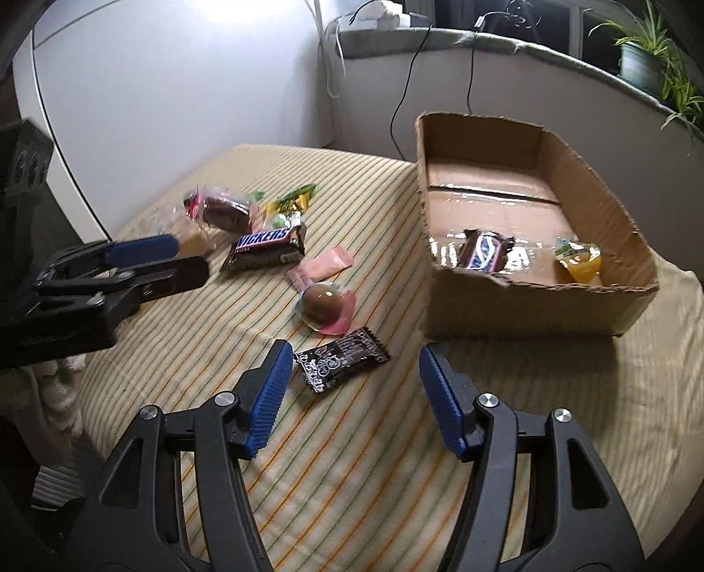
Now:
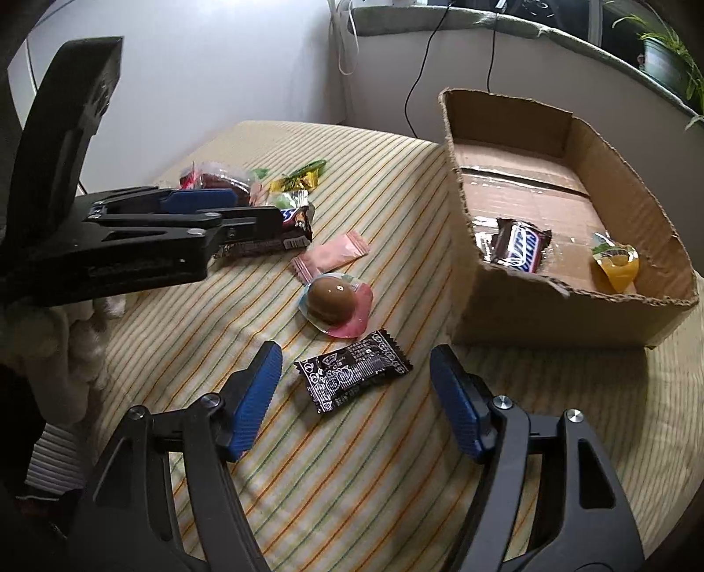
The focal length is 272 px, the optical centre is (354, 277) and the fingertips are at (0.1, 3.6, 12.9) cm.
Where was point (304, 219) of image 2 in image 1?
[297, 237]
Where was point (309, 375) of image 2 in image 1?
[304, 364]
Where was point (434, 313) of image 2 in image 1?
[409, 312]
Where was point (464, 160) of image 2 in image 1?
[439, 179]
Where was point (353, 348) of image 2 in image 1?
[340, 341]
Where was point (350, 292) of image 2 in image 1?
[337, 297]
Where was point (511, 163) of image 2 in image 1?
[484, 179]
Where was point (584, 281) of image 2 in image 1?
[548, 280]
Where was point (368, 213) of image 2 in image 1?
[353, 230]
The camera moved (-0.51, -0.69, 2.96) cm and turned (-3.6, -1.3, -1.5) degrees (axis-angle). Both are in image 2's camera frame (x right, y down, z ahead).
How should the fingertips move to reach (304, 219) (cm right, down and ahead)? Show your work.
Match in image 1: (297, 237)
Lens distortion: small
Corrected for the turn = (297, 237) rotated by (3.6, 1.3, 1.5) degrees = (304, 218)
Disparity in y = 218 - 219 = -1 px, too small to triangulate
Estimated depth ≈ 17.7 cm
Right of the camera ≈ -3.4 cm
Down from the camera ≈ -3.9 cm
From the fingertips = (right, down, depth) - fingertips = (-3.4, -3.9, 17.7) - (0.1, 3.6, 12.9) = (-3.5, -7.5, 4.8) cm
Between the fingers? no
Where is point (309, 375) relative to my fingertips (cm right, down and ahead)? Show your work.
Match in image 1: (304, 364)
Lens distortion: small
Corrected for the turn = (304, 364) rotated by (3.6, 1.3, 1.5) degrees = (309, 344)
Disparity in y = 344 - 375 = -31 px
Pixels from centre = 344 - 277 = 67 px
Depth = (focal length · move down - pixels from centre · move ahead) / disparity = (272 · (-0.69) - 67 · 2.96) / (-31) = (-187.68 - 198.32) / (-31) = -386 / (-31) = 12.5 cm
Right of the camera ≈ -2.2 cm
Down from the camera ≈ 4.8 cm
From the fingertips = (right, down, depth) - fingertips = (-2.2, 4.8, 12.5) - (0.1, 3.6, 12.9) = (-2.3, 1.2, -0.4) cm
Between the fingers? maybe
